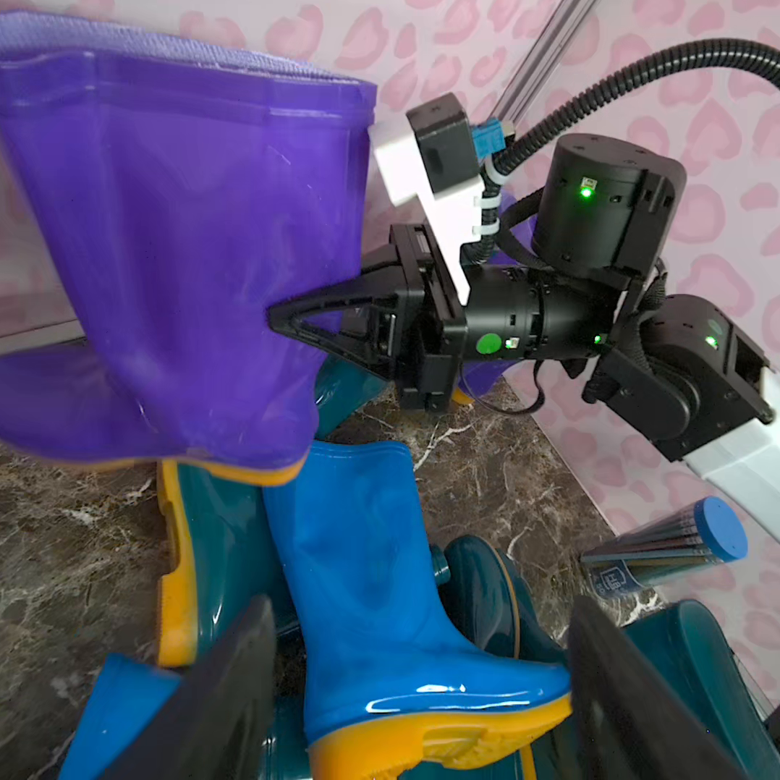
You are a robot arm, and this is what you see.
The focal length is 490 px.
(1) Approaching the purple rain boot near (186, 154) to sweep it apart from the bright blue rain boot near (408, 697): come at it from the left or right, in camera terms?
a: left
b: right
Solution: b
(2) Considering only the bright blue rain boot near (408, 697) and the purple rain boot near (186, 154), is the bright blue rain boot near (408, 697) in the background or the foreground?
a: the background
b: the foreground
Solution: a
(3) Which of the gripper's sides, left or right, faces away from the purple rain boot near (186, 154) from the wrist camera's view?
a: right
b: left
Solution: a
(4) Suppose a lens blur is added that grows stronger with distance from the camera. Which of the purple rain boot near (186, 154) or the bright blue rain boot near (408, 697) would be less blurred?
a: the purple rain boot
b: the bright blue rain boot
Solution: a
